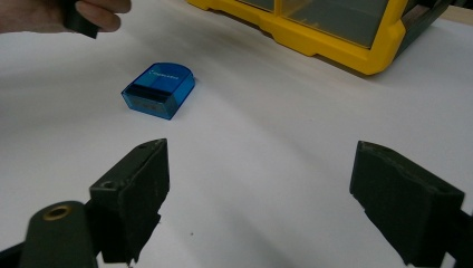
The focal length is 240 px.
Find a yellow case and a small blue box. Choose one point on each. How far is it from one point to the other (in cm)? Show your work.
Yellow case: pixel (368, 59), depth ~ 22.4 cm
Small blue box: pixel (155, 95), depth ~ 22.5 cm
Difference in the image plane ~ 20.1 cm
Depth difference = 22.5 - 22.4 = 0.1 cm
Distance = sqrt(difference in the image plane**2 + depth difference**2) = sqrt(20.1**2 + 0.1**2) = 20.1 cm
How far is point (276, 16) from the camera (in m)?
0.29
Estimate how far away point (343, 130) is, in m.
0.20
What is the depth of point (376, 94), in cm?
22.8
